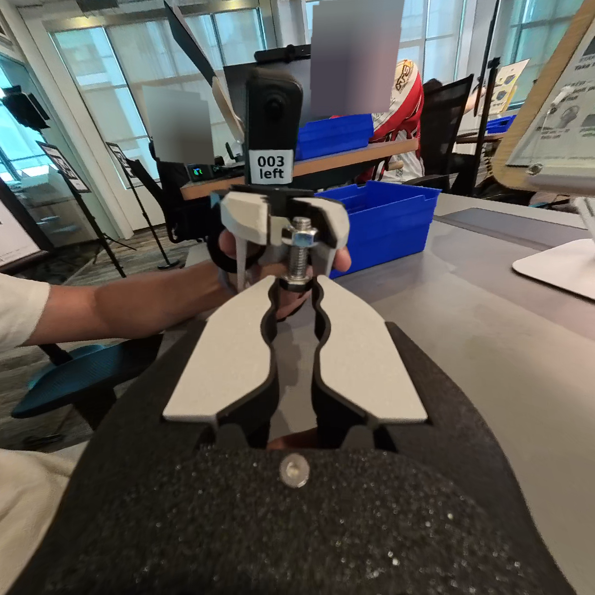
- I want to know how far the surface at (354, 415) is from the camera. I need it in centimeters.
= 6.5
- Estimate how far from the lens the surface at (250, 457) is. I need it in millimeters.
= 51
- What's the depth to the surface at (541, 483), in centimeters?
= 15.4
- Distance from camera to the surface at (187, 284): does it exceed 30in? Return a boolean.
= False
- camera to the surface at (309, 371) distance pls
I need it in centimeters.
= 26.1
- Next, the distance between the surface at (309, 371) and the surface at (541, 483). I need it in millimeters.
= 179
